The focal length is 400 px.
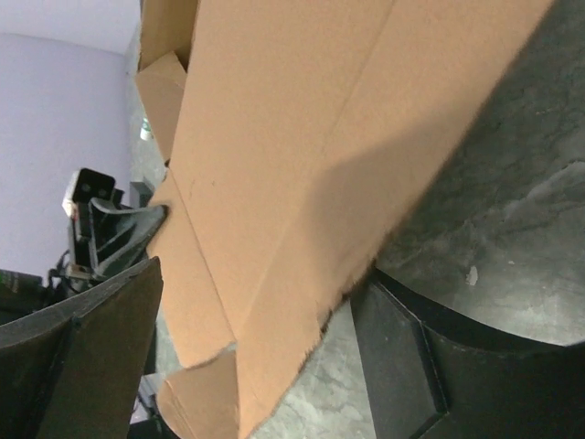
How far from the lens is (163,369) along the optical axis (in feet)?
2.204

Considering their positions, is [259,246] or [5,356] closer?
[5,356]

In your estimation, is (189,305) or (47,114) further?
(47,114)

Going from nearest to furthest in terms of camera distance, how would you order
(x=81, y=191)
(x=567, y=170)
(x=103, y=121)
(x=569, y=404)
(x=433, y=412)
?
(x=569, y=404)
(x=433, y=412)
(x=567, y=170)
(x=81, y=191)
(x=103, y=121)

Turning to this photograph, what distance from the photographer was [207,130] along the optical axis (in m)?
0.260

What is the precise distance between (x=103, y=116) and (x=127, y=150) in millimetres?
91

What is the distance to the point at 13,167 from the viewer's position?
78.7 cm

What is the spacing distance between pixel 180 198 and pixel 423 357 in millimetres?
259

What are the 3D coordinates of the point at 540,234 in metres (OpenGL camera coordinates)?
(0.089, -0.005, -0.147)

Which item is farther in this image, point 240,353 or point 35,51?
point 35,51

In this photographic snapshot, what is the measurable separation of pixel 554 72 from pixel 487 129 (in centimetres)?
2.9

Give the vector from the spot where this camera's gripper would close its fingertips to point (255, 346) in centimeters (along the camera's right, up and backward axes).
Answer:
(-0.6, -4.8, -5.6)

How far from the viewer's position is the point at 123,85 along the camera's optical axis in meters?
0.911

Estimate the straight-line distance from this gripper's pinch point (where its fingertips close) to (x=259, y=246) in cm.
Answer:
5.8

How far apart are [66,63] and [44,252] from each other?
0.420m

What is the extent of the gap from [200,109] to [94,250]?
0.567 ft

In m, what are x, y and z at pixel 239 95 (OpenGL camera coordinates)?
(-0.029, 0.068, -0.217)

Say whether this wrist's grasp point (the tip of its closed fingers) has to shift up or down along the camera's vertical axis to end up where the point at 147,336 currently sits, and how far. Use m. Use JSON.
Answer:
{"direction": "down", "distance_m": 0.020}

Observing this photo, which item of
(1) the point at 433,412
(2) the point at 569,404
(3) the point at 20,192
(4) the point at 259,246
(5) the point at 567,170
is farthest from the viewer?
(3) the point at 20,192

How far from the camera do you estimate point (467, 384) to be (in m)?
0.062

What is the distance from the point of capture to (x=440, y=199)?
7.20 inches

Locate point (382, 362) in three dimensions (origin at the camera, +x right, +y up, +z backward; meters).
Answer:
(0.024, -0.038, -0.107)

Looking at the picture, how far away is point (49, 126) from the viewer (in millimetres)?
826

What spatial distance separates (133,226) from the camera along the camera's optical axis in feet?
1.122

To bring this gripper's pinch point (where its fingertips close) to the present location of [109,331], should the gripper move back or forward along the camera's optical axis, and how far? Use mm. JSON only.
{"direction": "back", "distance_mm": 52}

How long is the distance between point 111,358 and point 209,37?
21.4cm

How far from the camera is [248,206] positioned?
0.216m
